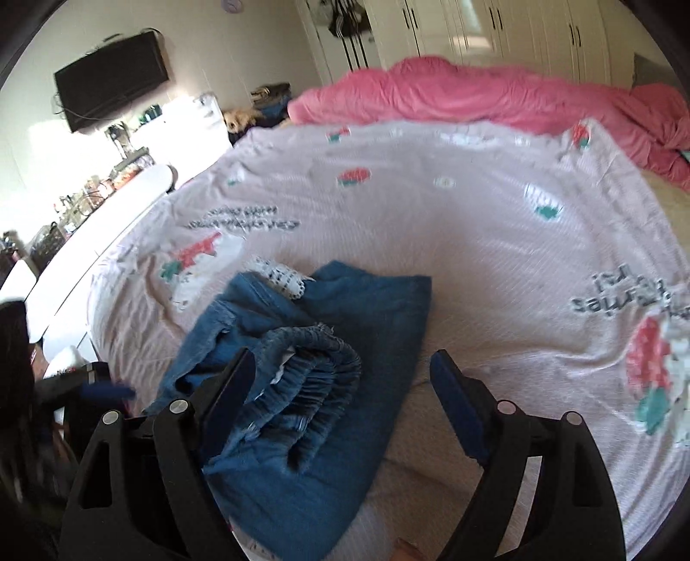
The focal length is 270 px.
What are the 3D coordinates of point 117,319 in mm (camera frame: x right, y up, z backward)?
(-374, -60, -316)

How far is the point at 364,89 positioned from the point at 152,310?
2.566 ft

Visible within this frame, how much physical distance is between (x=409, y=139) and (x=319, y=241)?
13.79 inches

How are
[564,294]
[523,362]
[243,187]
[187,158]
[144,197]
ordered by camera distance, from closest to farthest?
[523,362]
[564,294]
[243,187]
[144,197]
[187,158]

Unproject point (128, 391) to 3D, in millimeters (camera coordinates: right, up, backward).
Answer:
(-171, -86, -145)

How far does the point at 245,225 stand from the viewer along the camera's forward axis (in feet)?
1.284

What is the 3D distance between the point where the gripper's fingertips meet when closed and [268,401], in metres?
0.055

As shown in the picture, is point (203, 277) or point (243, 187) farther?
point (243, 187)

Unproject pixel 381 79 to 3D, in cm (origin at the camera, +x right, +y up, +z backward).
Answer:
(11.3, 61.4, -61.6)

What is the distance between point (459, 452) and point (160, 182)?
1.585 meters

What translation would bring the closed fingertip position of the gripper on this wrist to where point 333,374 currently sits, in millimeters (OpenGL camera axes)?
(-8, -21, -32)

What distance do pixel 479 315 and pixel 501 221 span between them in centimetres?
14.3

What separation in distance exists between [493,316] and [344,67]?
140.64 inches

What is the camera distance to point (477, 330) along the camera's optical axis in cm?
19.0

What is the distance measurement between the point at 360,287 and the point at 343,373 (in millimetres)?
74

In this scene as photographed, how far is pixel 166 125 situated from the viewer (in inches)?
41.94

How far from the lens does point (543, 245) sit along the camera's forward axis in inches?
8.95

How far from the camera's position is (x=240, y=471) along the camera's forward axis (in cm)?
14.3

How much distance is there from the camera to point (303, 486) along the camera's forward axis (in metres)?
0.130

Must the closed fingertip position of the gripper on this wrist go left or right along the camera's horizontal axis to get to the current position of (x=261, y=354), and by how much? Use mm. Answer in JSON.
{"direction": "left", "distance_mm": 49}

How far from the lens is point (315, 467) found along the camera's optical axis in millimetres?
137

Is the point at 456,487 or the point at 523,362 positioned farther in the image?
the point at 523,362

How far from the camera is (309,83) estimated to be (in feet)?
8.331

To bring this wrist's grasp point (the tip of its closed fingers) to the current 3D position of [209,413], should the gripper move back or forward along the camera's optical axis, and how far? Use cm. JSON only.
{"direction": "back", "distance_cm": 6.2}

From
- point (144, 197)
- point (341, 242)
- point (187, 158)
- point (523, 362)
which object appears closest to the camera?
point (523, 362)

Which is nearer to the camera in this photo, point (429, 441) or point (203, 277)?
point (429, 441)

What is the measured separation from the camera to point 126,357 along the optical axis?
0.259 metres
